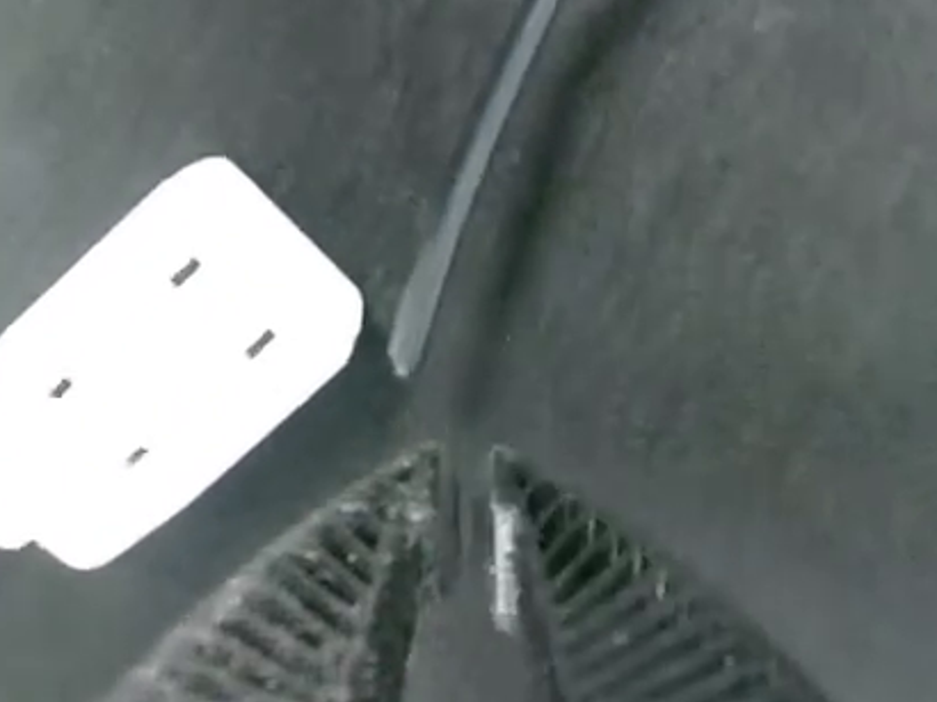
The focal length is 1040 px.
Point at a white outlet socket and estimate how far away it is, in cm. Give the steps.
Pixel: (147, 364)
Edge pixels: (48, 288), (222, 473)
Apparent span = sqrt((222 - 48)^2 + (473 - 288)^2) = 254 px
Physical span: about 3.0 cm
Distance from the camera = focal length * physical span / apparent span = 1040 * 3.0 / 254 = 12.3 cm
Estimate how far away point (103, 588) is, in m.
0.15
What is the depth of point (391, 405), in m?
0.14
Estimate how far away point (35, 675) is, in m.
0.15
